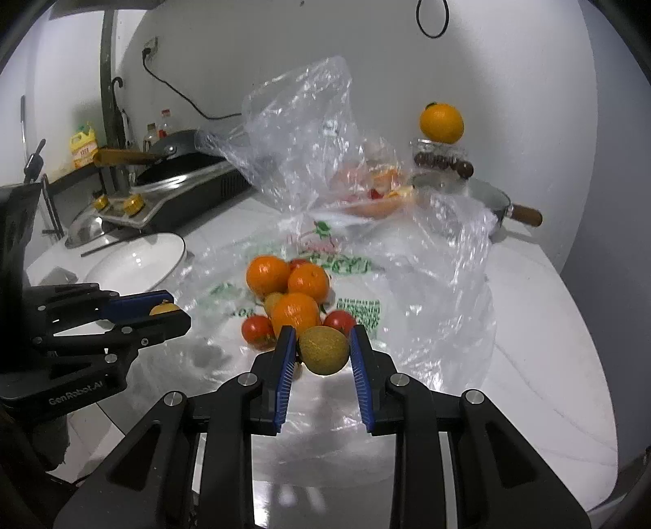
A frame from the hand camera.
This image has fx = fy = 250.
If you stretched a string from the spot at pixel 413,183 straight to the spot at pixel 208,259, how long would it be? I get 32.3 centimeters.
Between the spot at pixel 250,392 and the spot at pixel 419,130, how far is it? Somewhere around 65.5 centimeters.
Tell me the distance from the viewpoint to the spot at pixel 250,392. The depth is 7.1 centimeters.
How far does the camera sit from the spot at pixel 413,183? Roughly 37.0 centimeters.
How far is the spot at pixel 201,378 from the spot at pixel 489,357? About 22.7 centimeters apart.
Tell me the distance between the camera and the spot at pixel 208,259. Around 27.4 centimeters.
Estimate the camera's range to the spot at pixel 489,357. It's about 15.2 centimeters away.
